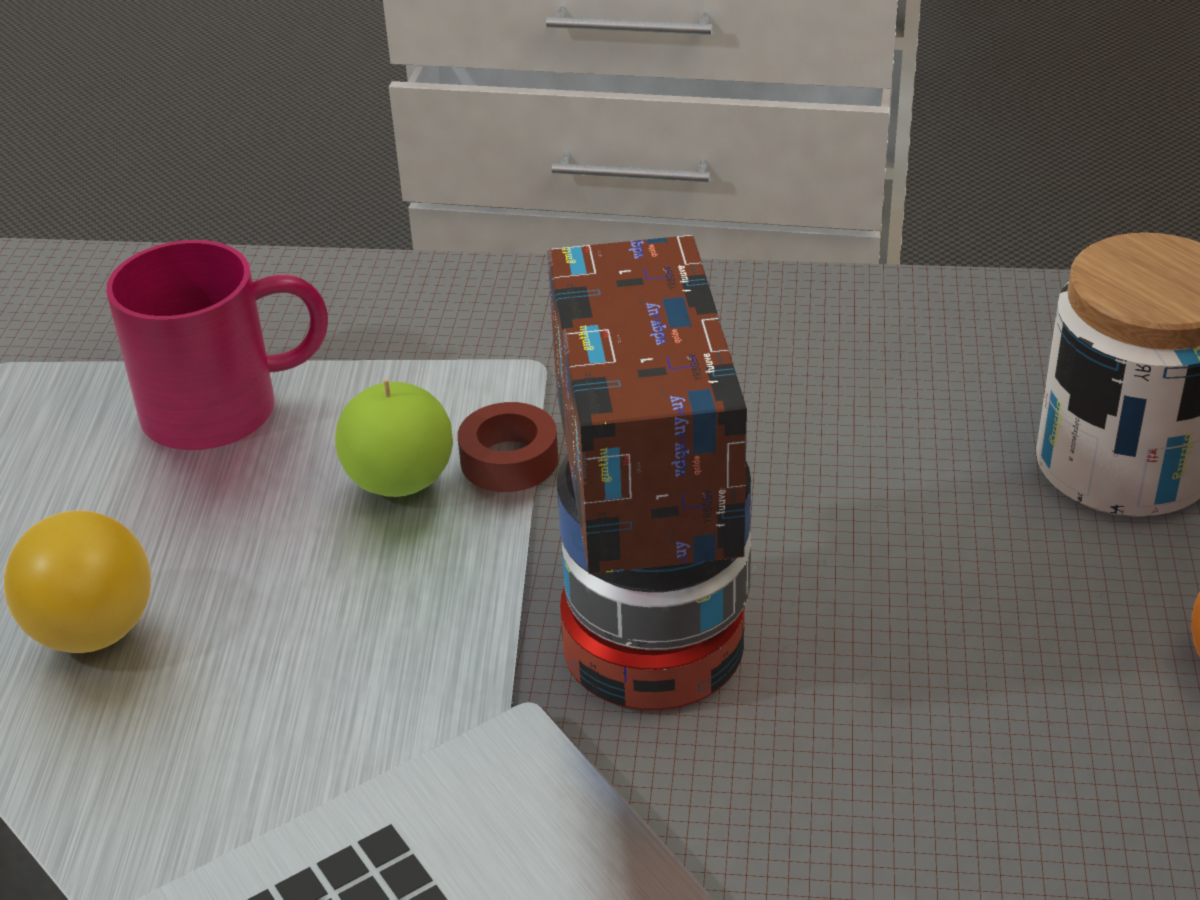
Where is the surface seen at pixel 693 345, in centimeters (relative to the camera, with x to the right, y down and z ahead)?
(3.8, -4.2, 72.4)

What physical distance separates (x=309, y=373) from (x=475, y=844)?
14.38 inches

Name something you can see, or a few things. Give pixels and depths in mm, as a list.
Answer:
- box (647, 405): 695 mm
- ball (77, 581): 815 mm

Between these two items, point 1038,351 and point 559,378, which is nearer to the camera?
point 559,378

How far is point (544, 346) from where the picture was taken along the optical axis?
1.041 m

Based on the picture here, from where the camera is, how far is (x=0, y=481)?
96.0 centimetres

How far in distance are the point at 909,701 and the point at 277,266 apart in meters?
0.507

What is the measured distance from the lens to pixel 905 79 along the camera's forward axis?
6.439 ft

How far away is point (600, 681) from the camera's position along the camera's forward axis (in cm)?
81.4

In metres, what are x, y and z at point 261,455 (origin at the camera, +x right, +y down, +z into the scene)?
(-0.182, 0.003, 0.969)

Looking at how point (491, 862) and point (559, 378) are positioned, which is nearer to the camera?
point (491, 862)

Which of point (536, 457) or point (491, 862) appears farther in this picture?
point (536, 457)

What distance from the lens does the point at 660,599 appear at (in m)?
0.778

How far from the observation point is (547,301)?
1077 millimetres

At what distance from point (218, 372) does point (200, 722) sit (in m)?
0.210

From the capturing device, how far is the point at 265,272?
3.650 ft

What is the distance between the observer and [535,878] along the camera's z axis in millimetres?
731

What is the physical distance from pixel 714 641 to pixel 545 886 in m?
0.140
